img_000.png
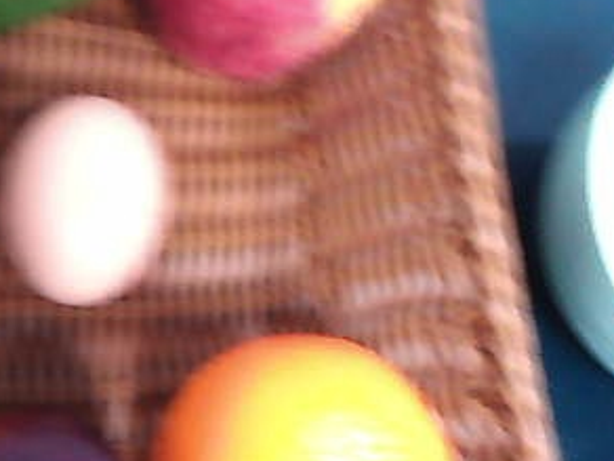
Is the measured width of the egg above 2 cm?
yes

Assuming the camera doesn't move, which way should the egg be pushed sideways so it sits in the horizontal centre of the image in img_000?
right

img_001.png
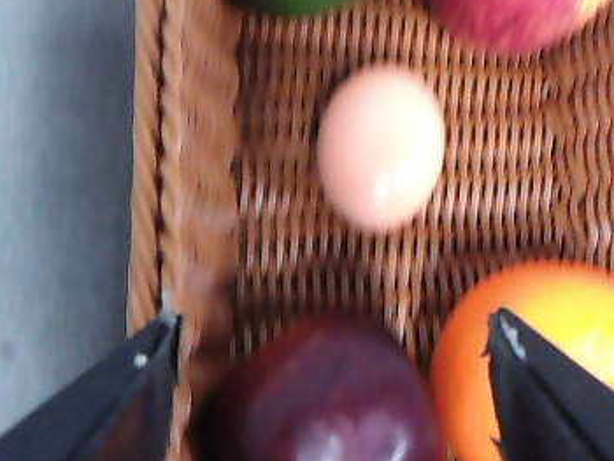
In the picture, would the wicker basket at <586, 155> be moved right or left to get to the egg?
left

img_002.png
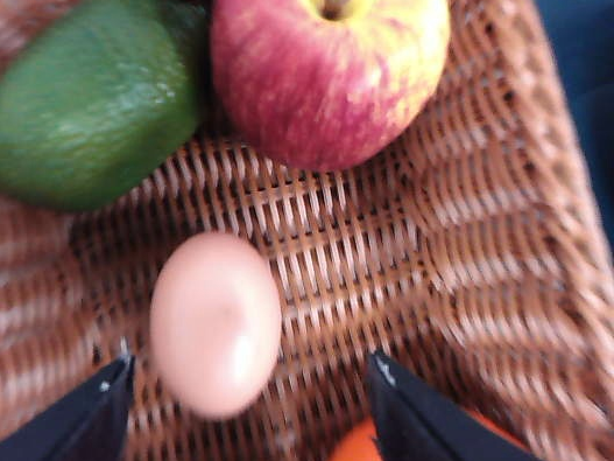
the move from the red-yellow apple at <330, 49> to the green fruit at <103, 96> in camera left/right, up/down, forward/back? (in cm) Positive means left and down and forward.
(6, 1, 2)

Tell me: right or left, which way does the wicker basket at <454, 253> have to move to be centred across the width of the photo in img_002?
left

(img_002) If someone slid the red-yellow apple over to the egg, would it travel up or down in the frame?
down

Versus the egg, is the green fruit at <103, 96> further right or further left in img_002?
left

